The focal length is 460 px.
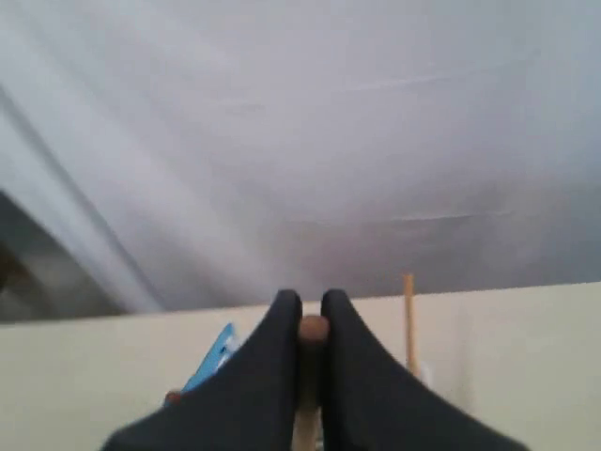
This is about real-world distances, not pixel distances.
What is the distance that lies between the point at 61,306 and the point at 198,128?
82.91 inches

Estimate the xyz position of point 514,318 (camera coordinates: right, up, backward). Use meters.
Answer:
(0.235, -0.123, -0.511)

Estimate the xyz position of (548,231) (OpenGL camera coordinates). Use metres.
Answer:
(0.428, -0.043, -0.803)

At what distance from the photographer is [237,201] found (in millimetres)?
898

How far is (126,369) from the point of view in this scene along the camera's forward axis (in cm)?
65.4

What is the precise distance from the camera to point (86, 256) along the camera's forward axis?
1072 millimetres

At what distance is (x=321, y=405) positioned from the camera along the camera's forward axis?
0.10m

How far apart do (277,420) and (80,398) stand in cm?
69.1

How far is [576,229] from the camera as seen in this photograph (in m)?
0.79

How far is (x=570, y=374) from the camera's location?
0.44m

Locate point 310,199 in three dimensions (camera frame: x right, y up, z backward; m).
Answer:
(0.020, 0.013, -0.863)

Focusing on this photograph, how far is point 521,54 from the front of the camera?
0.64 m

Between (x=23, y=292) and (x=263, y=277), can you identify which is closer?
(x=263, y=277)

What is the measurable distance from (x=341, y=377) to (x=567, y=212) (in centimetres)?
82.2

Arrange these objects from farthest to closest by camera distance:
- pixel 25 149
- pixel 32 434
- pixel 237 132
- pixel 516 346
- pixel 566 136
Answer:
pixel 25 149
pixel 237 132
pixel 566 136
pixel 32 434
pixel 516 346

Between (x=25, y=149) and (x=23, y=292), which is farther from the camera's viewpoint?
(x=23, y=292)

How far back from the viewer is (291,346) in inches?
3.40

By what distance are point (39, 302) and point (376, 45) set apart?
8.472ft

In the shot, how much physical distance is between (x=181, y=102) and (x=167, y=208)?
24.2cm

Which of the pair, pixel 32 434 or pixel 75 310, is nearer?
pixel 32 434

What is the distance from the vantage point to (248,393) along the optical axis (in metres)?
0.07

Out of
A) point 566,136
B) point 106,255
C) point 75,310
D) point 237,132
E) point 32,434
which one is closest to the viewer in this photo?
point 32,434

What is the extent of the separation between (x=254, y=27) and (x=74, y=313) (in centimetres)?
219.6
